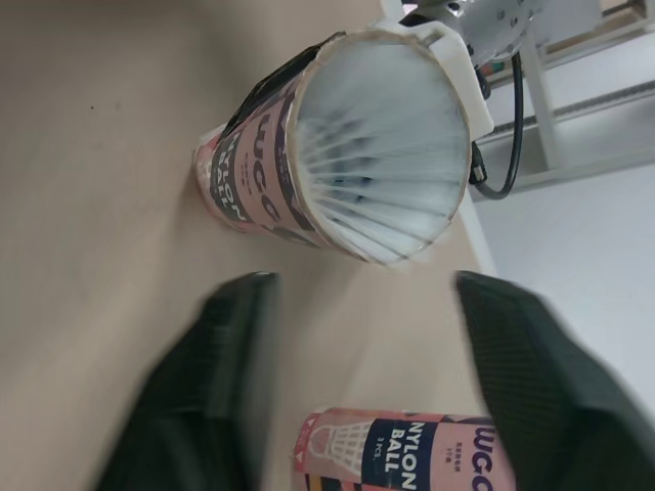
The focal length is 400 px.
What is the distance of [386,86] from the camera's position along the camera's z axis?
14.9 cm

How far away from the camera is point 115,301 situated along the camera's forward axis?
0.587ft

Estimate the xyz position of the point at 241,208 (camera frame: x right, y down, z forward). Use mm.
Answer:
(-41, -17, 183)

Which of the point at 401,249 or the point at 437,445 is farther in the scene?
the point at 437,445

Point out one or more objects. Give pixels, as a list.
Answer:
- white shuttlecock (384,164)

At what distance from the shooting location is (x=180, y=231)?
0.704 ft

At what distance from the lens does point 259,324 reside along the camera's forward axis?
7.7 cm

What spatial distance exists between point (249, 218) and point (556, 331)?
13.9 centimetres

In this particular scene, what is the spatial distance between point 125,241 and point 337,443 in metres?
0.170

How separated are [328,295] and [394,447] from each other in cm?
12.5

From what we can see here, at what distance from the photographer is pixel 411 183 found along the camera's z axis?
6.34 inches

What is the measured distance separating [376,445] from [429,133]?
0.178 meters

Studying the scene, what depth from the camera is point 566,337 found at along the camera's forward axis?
0.068 meters

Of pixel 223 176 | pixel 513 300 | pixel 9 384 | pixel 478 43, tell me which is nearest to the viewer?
pixel 513 300

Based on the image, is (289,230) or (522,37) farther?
(522,37)

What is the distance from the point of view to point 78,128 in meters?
0.178

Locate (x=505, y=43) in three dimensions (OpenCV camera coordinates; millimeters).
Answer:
(110, -127, 247)

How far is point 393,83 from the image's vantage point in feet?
0.483
